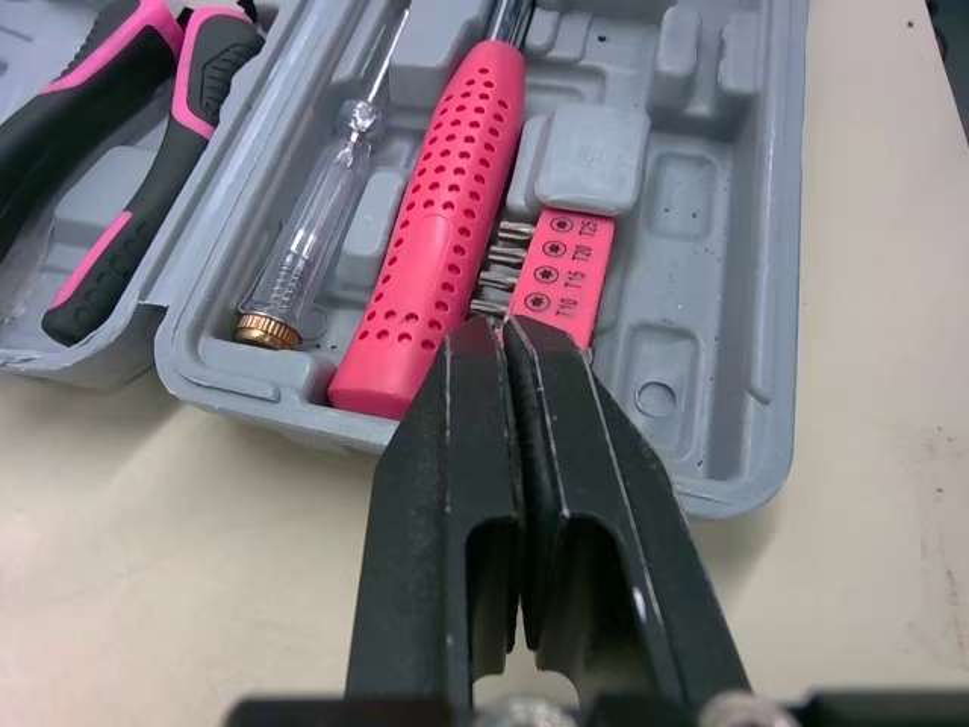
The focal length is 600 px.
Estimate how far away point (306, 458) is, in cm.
13.0
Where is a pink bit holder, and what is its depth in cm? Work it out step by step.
Position in the image: (567, 265)
Edges: (523, 267), (603, 285)
Apparent size = sqrt((603 - 523)**2 + (285 - 267)**2) = 82 px
True size ~ 1.7 cm
Distance = focal length * true size / apparent size = 600 * 1.7 / 82 = 12.4 cm
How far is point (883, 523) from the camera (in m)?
0.112
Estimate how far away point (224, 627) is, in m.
0.116
